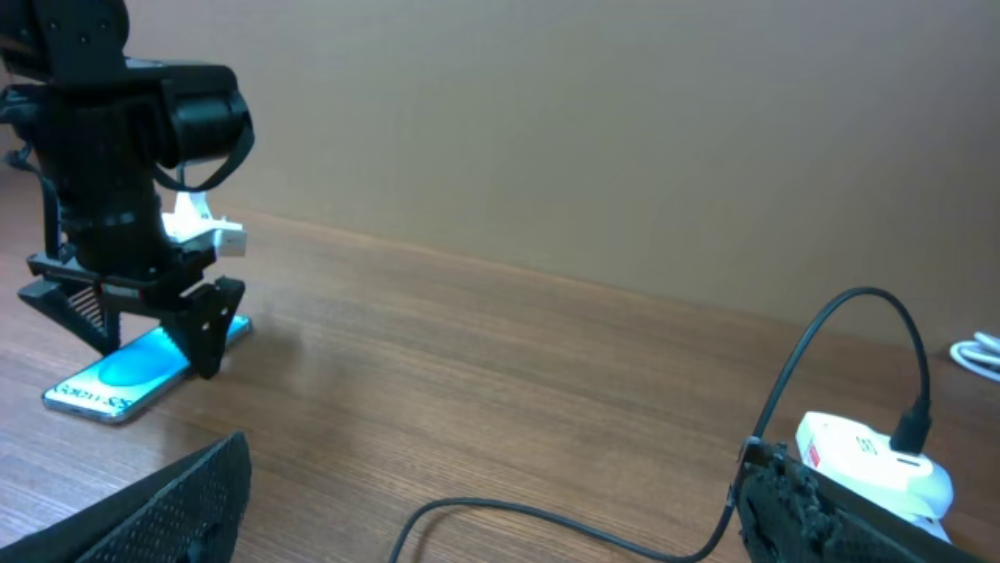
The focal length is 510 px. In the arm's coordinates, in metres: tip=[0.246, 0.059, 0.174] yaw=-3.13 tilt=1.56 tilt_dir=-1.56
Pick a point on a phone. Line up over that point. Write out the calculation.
Phone: at (105, 393)
Spot straight below the gripper: below the image
Gap right in the image: about -0.262 m
Gap up in the image: about 0.217 m
Image right, in the arm's axes = (cos(yaw), sin(yaw)) = (cos(-3.13), sin(-3.13)) = (-1.000, -0.012)
Image up, in the arm's axes = (-sin(yaw), cos(yaw)) = (0.012, -1.000)
Move = gap right * image right + gap up * image up = -0.262 * (-1.000, -0.012) + 0.217 * (0.012, -1.000) = (0.265, -0.214) m
Target = tip + move = (0.246, 0.059) + (0.265, -0.214) = (0.511, -0.155) m
Length of the move = sqrt(0.265^2 + (-0.214)^2) = 0.341 m
Lined up before moving (within 0.02 m)? 0.341 >= 0.02, so no
